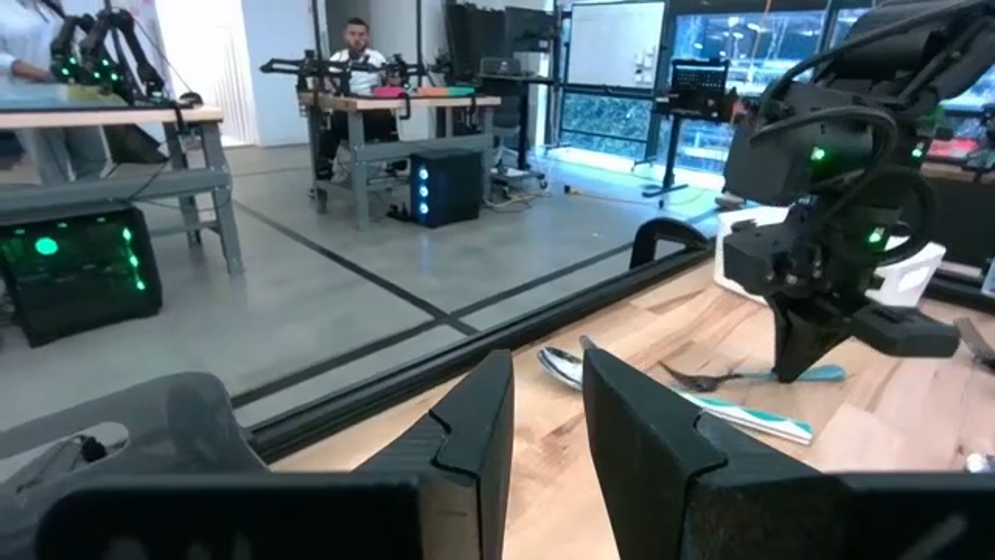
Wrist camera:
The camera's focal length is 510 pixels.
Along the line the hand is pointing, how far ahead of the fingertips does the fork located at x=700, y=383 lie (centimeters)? 26.6 cm
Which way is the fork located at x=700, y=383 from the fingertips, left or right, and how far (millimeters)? Right 152 mm
